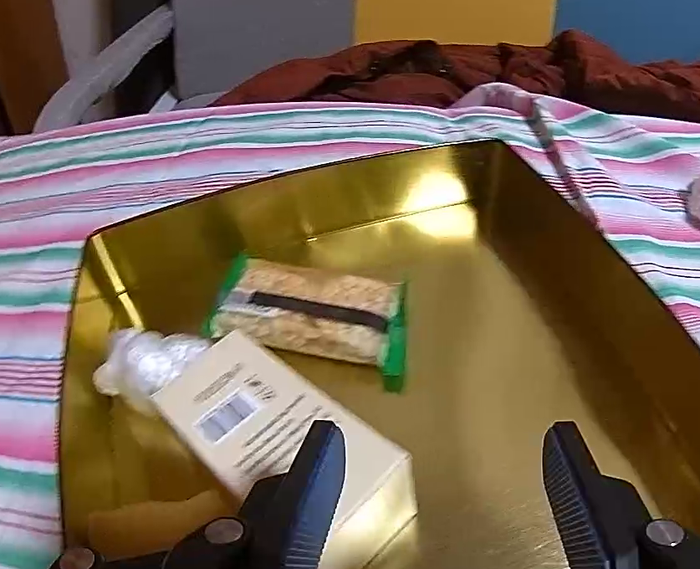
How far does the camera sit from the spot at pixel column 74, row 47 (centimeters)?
About 122 cm
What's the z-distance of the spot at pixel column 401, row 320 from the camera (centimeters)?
About 27 cm
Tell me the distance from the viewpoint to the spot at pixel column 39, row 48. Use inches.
About 43 in
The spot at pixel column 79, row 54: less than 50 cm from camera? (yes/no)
No
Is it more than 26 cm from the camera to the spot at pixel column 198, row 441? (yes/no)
No
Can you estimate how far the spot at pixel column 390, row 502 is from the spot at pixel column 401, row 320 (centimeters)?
About 12 cm
